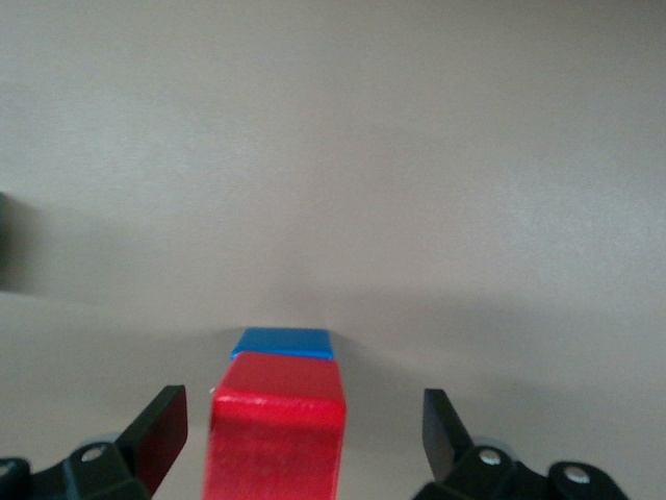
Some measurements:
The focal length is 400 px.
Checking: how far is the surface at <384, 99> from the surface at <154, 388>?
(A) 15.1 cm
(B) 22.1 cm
B
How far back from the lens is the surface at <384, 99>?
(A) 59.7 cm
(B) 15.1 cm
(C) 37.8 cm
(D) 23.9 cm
D
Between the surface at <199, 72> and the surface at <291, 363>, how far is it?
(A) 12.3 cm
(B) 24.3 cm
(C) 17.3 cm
C
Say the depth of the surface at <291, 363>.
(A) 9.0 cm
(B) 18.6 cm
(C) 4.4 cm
B
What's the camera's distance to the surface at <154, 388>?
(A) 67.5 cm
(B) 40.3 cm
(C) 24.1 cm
C
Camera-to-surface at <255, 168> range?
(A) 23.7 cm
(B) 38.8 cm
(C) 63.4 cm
A
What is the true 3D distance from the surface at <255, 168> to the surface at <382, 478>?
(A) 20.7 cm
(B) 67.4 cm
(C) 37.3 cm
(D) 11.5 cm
A
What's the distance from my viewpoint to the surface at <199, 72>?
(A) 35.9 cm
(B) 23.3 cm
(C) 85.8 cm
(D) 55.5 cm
B
